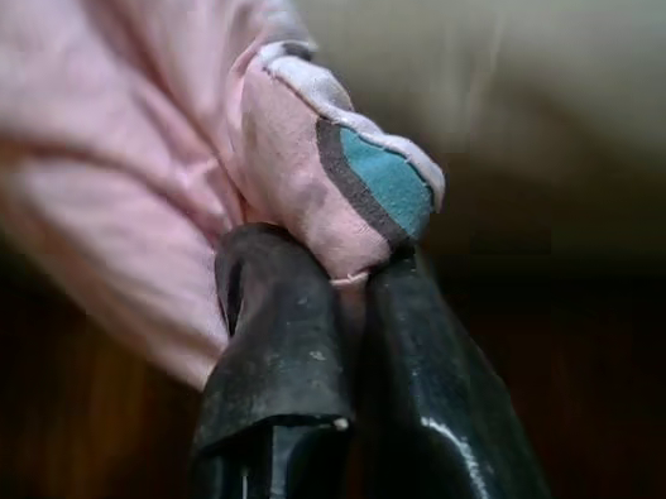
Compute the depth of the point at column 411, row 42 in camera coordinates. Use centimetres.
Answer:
About 30.8 centimetres.
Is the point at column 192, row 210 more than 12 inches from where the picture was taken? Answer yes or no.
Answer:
No.
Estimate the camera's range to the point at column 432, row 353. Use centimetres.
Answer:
About 6.2 centimetres.
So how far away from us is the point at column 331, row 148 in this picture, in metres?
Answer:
About 0.075 metres.
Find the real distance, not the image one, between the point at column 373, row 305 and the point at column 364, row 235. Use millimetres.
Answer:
About 10 millimetres.
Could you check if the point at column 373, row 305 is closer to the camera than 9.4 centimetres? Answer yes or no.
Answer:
Yes.
